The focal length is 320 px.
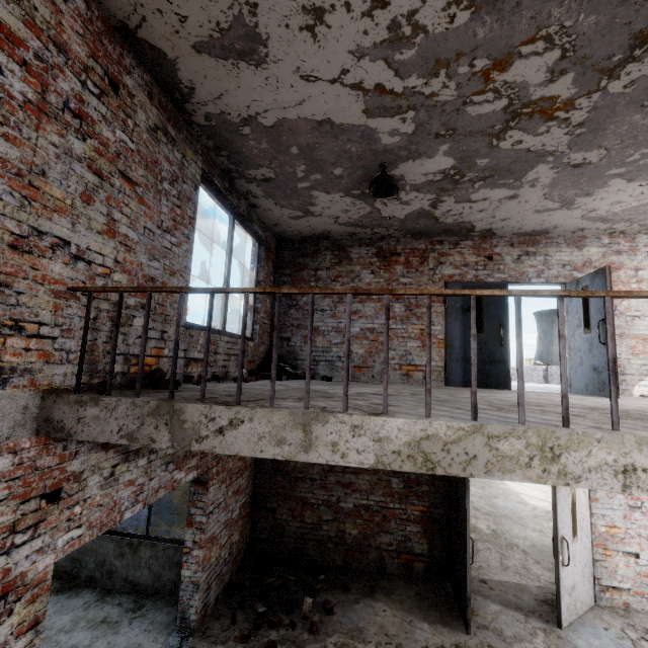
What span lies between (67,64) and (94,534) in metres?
3.86

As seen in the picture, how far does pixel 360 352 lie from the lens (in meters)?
7.00

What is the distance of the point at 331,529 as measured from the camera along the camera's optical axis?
633 cm

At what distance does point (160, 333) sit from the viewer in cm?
365

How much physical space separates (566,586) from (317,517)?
4.17 meters

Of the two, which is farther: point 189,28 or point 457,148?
point 457,148

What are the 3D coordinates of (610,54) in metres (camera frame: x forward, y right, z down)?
(2.93, 2.58, -2.44)

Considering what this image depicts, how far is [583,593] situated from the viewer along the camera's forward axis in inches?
211

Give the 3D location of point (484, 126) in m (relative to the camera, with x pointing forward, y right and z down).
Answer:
(3.85, 1.90, -2.35)

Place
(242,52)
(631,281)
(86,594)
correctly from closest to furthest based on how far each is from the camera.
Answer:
(242,52), (86,594), (631,281)

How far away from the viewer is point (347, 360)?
2146 millimetres

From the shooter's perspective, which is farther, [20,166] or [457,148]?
[457,148]

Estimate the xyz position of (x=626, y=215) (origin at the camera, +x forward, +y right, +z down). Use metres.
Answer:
(5.76, 5.37, -1.93)

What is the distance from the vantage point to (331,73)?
3250 millimetres

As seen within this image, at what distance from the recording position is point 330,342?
713 cm

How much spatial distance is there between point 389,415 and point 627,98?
13.9 feet

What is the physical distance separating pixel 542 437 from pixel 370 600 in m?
5.30

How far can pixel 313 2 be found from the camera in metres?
2.62

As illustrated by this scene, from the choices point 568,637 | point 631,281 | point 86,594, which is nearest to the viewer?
point 568,637

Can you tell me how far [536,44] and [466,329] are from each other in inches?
185

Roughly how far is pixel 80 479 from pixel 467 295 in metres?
3.36

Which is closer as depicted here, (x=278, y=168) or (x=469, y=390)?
(x=278, y=168)

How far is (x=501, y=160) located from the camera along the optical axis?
4.45m
